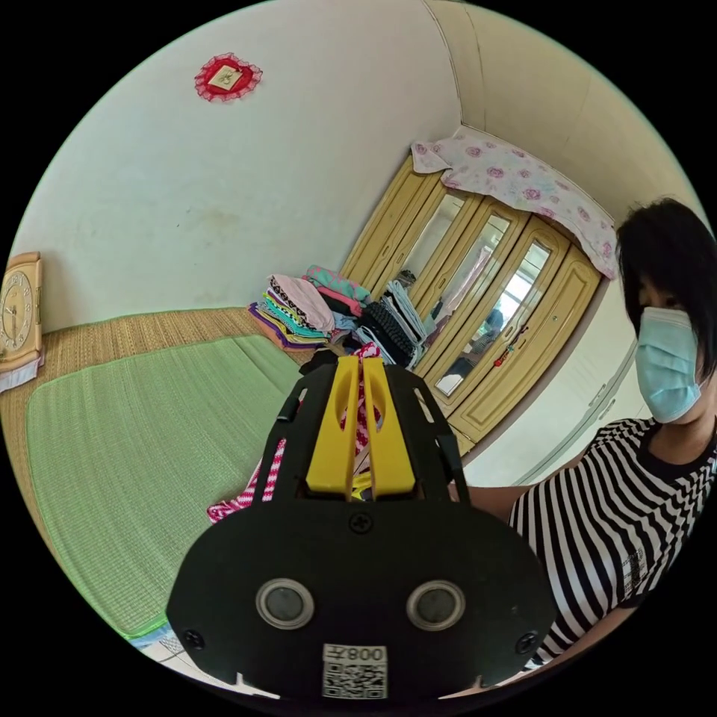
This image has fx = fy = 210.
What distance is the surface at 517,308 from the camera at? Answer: 118.5 centimetres
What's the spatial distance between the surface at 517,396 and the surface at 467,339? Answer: 57.8 centimetres
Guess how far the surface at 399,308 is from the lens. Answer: 119.4 centimetres
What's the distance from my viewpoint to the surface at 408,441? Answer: 7.5 centimetres
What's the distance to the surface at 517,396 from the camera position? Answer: 127.9 centimetres
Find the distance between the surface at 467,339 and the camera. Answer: 135.4 centimetres
